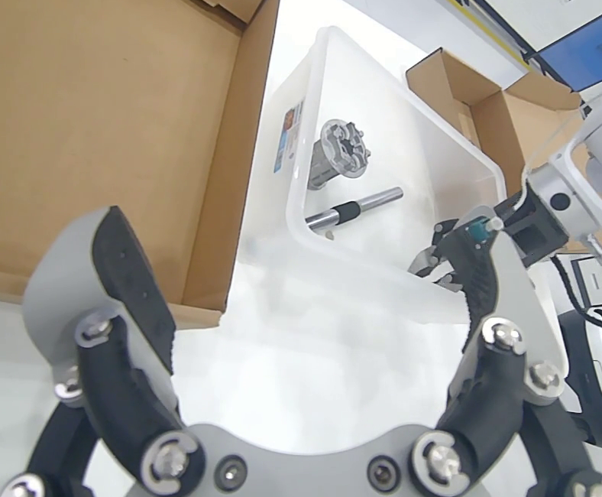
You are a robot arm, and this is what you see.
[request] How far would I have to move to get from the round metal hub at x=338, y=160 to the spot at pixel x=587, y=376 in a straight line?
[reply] 2093 millimeters
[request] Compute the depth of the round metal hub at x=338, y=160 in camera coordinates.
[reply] 326 millimeters
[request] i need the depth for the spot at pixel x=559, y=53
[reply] 3305 millimeters
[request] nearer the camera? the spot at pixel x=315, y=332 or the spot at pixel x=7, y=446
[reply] The spot at pixel x=7, y=446
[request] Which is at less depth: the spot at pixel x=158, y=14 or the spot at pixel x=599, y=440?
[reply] The spot at pixel x=158, y=14
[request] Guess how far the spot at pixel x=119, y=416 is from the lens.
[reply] 71 millimeters
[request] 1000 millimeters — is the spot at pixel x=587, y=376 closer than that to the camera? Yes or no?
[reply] No
